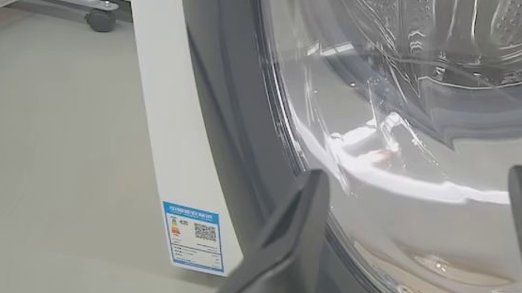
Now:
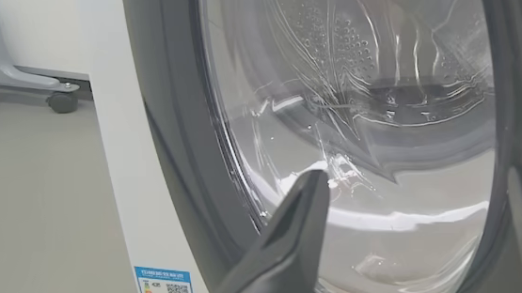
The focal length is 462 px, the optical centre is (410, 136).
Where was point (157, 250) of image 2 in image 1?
[188, 188]
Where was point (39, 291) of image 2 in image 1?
[65, 214]
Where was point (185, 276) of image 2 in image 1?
[214, 218]
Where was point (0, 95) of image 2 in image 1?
[39, 6]
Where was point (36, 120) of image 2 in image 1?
[73, 36]
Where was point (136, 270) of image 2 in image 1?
[164, 206]
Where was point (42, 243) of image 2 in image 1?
[72, 165]
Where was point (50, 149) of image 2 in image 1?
[87, 68]
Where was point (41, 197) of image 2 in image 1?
[75, 117]
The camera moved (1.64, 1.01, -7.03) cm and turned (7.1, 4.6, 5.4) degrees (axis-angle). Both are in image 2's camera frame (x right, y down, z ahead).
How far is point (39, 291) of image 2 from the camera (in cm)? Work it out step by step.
Same point in image 1: (65, 214)
Lens distortion: too large to triangulate
Depth ≈ 64.7 cm
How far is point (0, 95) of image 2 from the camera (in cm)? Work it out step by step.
Same point in image 1: (39, 6)
Lens distortion: too large to triangulate
Depth ≈ 110.6 cm
